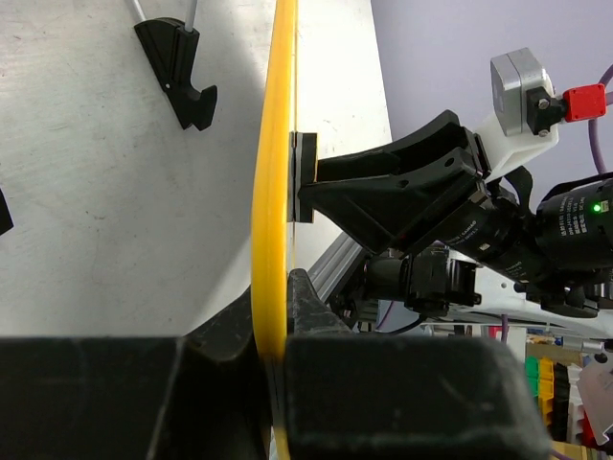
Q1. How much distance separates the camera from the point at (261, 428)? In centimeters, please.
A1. The camera is 8.3 cm from the point at (261, 428).

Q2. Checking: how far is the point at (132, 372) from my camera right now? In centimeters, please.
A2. 3.3 cm or so.

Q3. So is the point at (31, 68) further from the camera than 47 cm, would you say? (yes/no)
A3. No

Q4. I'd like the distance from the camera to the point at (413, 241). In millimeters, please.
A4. Approximately 286 mm.

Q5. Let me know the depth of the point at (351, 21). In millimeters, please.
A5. It's roughly 525 mm from the lens.

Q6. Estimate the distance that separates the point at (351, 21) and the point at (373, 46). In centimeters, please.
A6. About 8.1 cm, straight-line.

